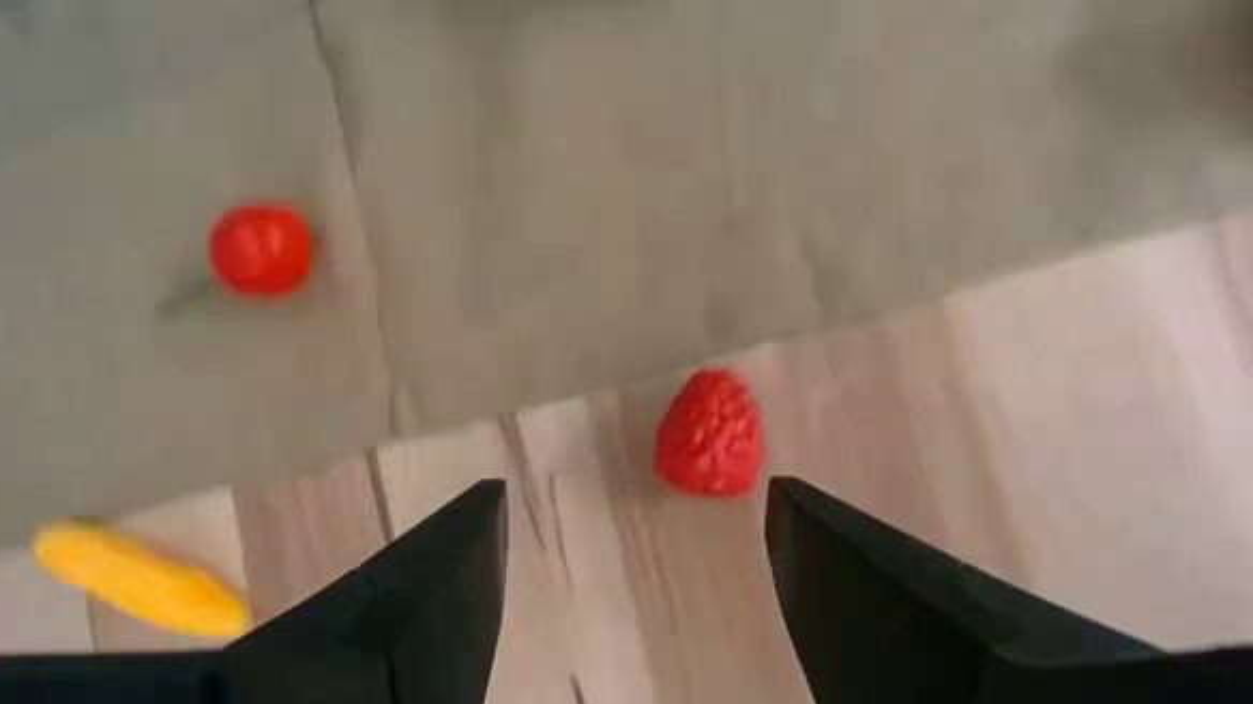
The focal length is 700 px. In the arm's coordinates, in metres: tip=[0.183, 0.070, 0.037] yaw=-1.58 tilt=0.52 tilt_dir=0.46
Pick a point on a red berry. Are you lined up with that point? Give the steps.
Red berry: pixel (711, 451)
Spot straight below the gripper: (675, 494)
Offset right in the picture: about 0.008 m
Offset up in the picture: about 0.009 m
Picture right, in the arm's axes = (cos(yaw), sin(yaw)) = (cos(-1.58), sin(-1.58)) = (-0.009, -1.000)
Picture up, in the arm's axes = (-sin(yaw), cos(yaw)) = (1.000, -0.009)
Move = offset right * picture right + offset up * picture up = 0.008 * (-0.009, -1.000) + 0.009 * (1.000, -0.009) = (0.009, -0.008) m
Goal = tip + move = (0.183, 0.070) + (0.009, -0.008) = (0.192, 0.062) m
Distance to move = sqrt(0.009^2 + (-0.008)^2) = 0.012 m
Lined up (within 0.02 m)? 0.012 < 0.02, so yes
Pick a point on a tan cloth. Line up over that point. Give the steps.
Tan cloth: pixel (674, 179)
Spot straight below the gripper: (675, 494)
Offset right in the picture: about -0.001 m
Offset up in the picture: about 0.075 m
Picture right, in the arm's axes = (cos(yaw), sin(yaw)) = (cos(-1.58), sin(-1.58)) = (-0.009, -1.000)
Picture up, in the arm's axes = (-sin(yaw), cos(yaw)) = (1.000, -0.009)
Move = offset right * picture right + offset up * picture up = -0.001 * (-0.009, -1.000) + 0.075 * (1.000, -0.009) = (0.075, 0.000) m
Goal = tip + move = (0.183, 0.070) + (0.075, 0.000) = (0.258, 0.070) m
Distance to move = sqrt(0.075^2 + 0.000^2) = 0.075 m
Lined up already (within 0.02 m)? 0.075 >= 0.02, so no
